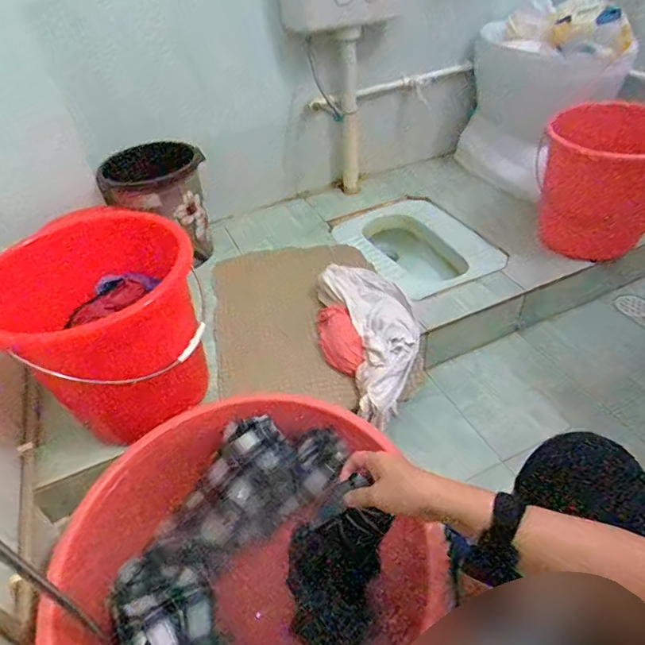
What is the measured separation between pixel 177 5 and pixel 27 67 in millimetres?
433

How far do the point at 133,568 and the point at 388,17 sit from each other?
151.6 centimetres

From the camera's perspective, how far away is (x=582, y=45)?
1097mm

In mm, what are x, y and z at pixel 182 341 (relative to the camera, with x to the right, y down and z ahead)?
(-259, 35, 868)

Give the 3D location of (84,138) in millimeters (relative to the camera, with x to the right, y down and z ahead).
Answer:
(-639, -494, 1262)

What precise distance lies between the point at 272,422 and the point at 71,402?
35.9 centimetres

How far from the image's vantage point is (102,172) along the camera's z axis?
1.157 m

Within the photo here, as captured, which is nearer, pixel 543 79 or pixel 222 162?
pixel 543 79

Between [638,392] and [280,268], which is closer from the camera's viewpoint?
[638,392]

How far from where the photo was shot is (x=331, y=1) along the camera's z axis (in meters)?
1.215

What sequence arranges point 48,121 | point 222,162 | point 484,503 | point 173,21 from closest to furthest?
point 484,503, point 48,121, point 173,21, point 222,162

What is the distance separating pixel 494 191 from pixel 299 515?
1.205 metres

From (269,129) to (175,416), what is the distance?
41.88 inches

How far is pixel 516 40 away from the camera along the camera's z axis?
118.7 centimetres

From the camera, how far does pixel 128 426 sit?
0.872 meters

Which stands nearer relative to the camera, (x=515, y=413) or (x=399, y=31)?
(x=515, y=413)

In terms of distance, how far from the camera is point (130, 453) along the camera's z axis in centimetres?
85.1

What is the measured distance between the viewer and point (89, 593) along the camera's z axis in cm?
70.5

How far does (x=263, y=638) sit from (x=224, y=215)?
1364 millimetres

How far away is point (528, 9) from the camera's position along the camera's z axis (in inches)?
43.49

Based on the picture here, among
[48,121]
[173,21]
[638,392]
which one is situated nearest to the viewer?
[638,392]

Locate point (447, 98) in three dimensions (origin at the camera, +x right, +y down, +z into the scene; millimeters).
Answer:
(380, -678, 1424)

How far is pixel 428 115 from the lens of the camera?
151.8 centimetres
